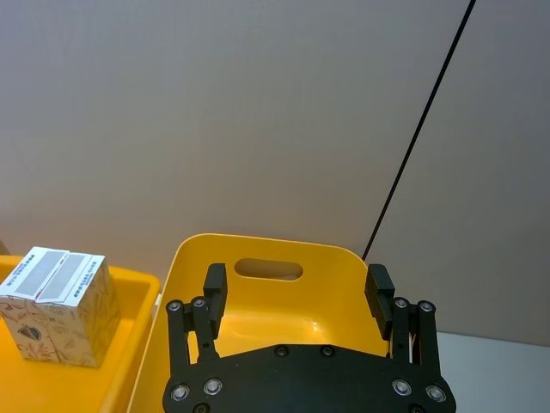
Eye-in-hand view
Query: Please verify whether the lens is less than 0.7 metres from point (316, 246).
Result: Yes
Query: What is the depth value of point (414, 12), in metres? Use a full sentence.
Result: Relative to the camera, point (414, 12) sits at a depth of 0.250 metres.
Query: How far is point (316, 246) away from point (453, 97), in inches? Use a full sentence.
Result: As the crow flies, point (316, 246) to point (453, 97) is 7.8 inches.
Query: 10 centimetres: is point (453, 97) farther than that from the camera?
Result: Yes
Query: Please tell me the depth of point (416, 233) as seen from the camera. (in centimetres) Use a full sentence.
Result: The z-distance from the camera to point (416, 233) is 37.1 centimetres.
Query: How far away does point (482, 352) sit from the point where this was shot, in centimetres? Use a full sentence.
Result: Looking through the camera, point (482, 352) is about 44.8 centimetres away.
